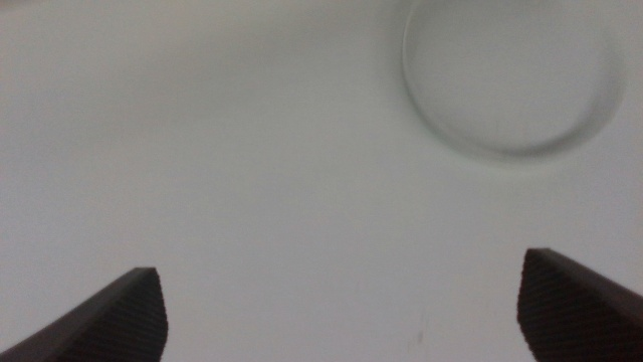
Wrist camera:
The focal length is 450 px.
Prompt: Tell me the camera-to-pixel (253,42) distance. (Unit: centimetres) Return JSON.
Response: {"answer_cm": 44.9}

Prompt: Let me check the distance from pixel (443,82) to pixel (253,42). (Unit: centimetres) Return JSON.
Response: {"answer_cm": 18.7}

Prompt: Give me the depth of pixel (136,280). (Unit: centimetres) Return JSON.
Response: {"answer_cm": 10.6}

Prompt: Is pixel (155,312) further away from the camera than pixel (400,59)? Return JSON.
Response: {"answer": false}

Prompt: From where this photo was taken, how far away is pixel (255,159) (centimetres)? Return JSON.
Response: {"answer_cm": 40.4}

